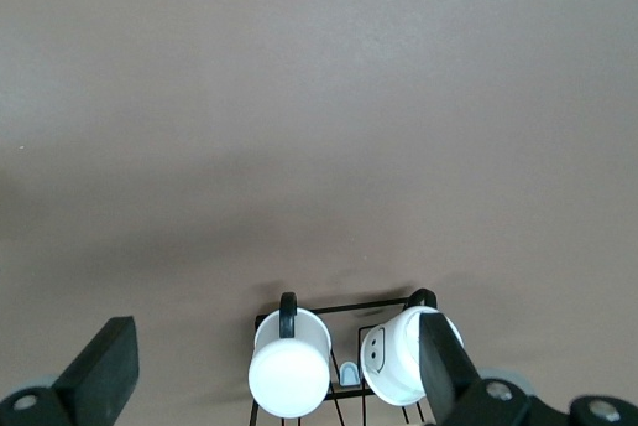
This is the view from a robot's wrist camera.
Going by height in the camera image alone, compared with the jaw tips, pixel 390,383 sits lower.
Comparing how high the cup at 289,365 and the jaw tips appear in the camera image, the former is lower.
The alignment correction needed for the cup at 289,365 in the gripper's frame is 9 millimeters to the left and 214 millimeters down.
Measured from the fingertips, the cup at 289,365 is 392 millimeters away.
